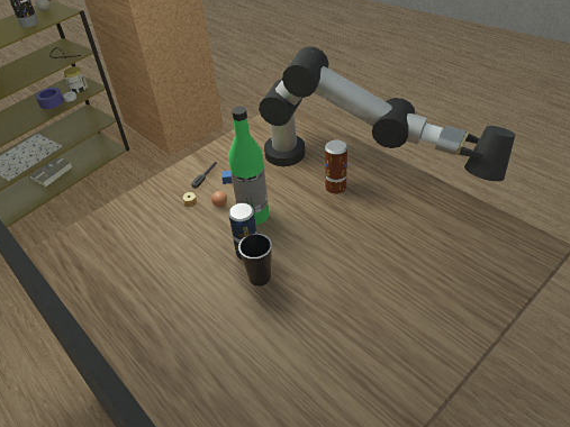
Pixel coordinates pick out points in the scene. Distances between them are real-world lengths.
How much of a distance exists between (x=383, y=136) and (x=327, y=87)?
0.179m

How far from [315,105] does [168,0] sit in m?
1.023

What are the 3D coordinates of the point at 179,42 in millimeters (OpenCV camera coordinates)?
(-484, -787, 2260)

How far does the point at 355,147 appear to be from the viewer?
54.82 inches

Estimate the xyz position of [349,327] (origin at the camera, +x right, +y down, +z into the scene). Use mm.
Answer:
(123, 220, 996)

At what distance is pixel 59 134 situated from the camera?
2.429m

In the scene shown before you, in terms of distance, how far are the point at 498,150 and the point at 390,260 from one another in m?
0.334

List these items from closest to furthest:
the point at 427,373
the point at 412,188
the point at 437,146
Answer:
the point at 427,373 < the point at 437,146 < the point at 412,188

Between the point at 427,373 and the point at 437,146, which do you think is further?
the point at 437,146

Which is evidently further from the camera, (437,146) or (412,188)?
(412,188)

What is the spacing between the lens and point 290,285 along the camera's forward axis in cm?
107.3

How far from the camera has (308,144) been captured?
1.416 m

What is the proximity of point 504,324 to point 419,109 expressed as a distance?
1.924 m

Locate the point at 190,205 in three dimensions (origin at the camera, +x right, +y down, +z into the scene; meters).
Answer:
(-0.237, -0.021, 1.259)

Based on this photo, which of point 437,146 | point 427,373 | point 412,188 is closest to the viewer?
point 427,373

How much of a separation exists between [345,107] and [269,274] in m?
0.435

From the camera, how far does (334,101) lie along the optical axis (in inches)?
46.69

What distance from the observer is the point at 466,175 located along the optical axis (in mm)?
2329

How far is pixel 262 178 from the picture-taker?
1125 millimetres

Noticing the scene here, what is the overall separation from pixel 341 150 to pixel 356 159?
19.4cm

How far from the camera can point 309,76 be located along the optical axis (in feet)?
3.723

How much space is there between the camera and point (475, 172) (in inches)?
45.31
